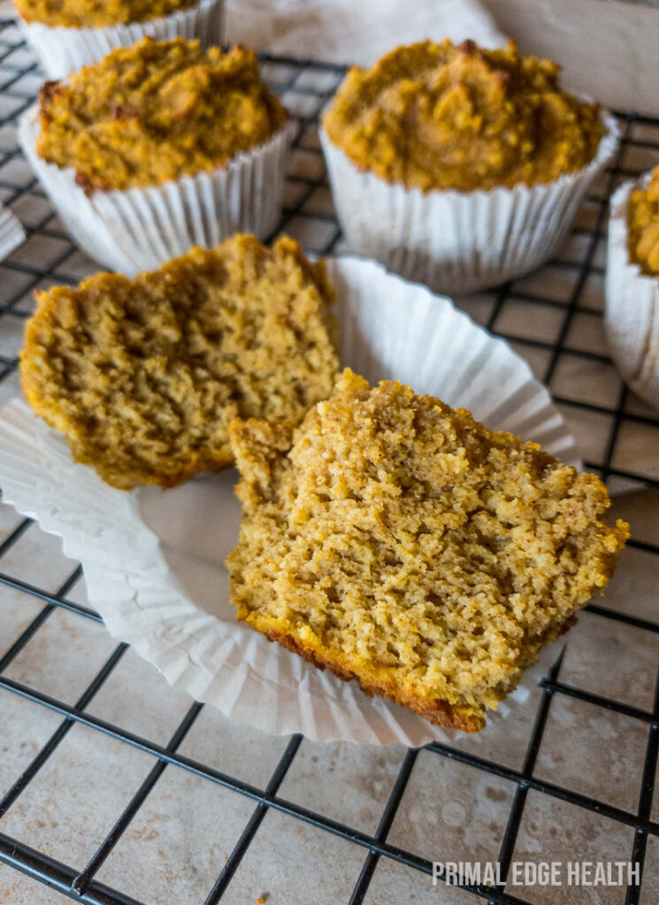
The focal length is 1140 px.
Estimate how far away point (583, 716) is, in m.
0.223
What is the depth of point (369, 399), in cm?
21.4
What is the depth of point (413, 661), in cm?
19.7
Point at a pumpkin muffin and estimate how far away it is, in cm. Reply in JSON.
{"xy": [415, 547], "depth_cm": 20.3}
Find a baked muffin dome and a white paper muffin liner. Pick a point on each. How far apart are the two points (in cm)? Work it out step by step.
Baked muffin dome: pixel (463, 118), depth ≈ 25.8 cm
White paper muffin liner: pixel (459, 221), depth ≈ 26.5 cm
Difference across the image ≈ 2.2 cm
Depth difference = 26.5 - 25.8 = 0.7 cm
Total distance = sqrt(difference across the image^2 + depth difference^2) = sqrt(2.2^2 + 0.7^2) = 2.3 cm
